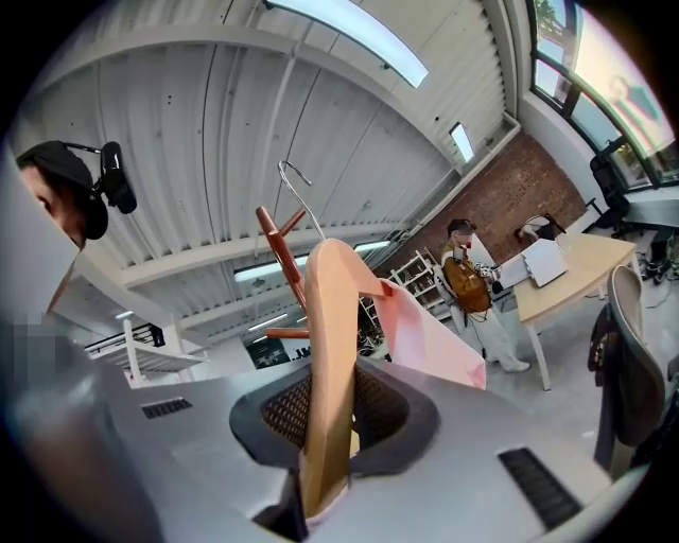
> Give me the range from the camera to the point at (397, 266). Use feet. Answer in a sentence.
In camera coordinates, the point at (397, 266) has a depth of 15.6 ft.
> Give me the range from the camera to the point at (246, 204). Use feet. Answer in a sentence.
In camera coordinates, the point at (246, 204) has a depth of 4.8 ft.
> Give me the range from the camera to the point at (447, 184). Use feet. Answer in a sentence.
In camera coordinates, the point at (447, 184) has a depth of 10.1 ft.
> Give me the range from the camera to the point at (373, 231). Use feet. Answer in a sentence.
In camera coordinates, the point at (373, 231) has a depth of 10.8 ft.
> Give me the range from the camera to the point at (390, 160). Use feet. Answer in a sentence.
In camera coordinates, the point at (390, 160) has a depth of 6.2 ft.
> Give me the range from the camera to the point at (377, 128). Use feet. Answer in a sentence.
In camera coordinates, the point at (377, 128) has a depth of 4.5 ft.
